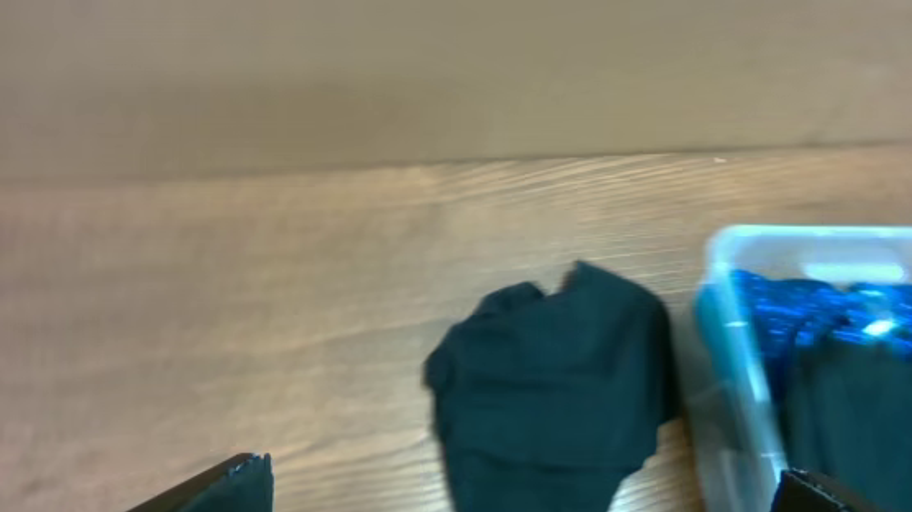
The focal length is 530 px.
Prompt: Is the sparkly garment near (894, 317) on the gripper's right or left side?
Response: right

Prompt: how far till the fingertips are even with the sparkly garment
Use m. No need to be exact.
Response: 0.23

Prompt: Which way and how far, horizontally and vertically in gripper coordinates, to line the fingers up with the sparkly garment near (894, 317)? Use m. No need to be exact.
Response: right 0.24, then down 0.09

